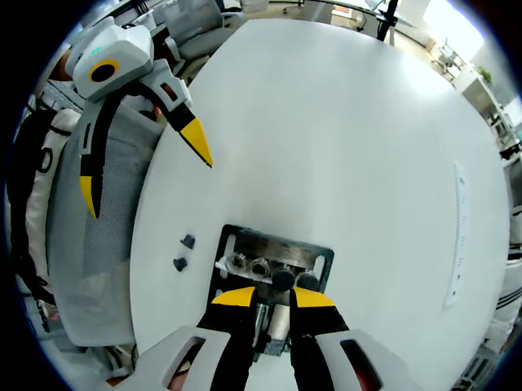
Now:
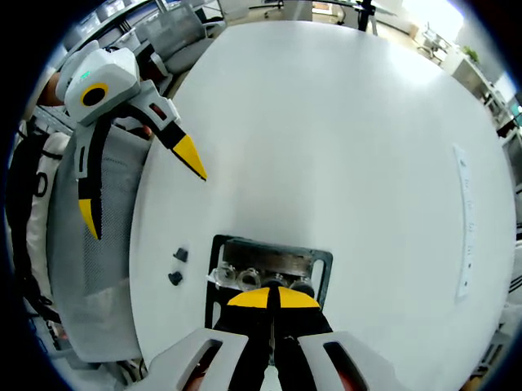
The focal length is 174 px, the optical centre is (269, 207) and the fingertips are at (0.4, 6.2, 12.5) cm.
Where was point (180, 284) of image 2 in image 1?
[184, 271]
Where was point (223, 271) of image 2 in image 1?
[233, 259]
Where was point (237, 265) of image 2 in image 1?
[247, 254]
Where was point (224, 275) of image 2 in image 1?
[234, 263]
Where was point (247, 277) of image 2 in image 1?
[257, 266]
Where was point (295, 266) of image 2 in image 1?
[302, 259]
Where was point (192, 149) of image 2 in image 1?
[201, 134]
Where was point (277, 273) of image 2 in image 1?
[284, 264]
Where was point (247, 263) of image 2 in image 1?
[256, 253]
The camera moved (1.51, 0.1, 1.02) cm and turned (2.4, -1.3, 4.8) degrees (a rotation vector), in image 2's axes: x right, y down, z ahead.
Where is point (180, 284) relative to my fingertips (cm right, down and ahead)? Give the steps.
In image 1: (184, 271)
Lens distortion: too large to triangulate
Depth by eye ≈ 19.5 cm
Right of the camera ≈ -11.9 cm
Down from the camera ≈ 10.3 cm
Offset = (right, down, depth) − fingertips = (-11.9, 10.3, 19.5) − (0.4, 6.2, 12.5) = (-12.3, 4.1, 7.0) cm
Would the fingertips close on that exact spot? no
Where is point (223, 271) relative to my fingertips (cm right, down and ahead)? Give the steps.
In image 1: (233, 259)
Lens distortion: too large to triangulate
Depth by eye ≈ 14.5 cm
Right of the camera ≈ -4.1 cm
Down from the camera ≈ 5.7 cm
Offset = (right, down, depth) − fingertips = (-4.1, 5.7, 14.5) − (0.4, 6.2, 12.5) = (-4.5, -0.5, 2.0) cm
Would the fingertips close on that exact spot? no
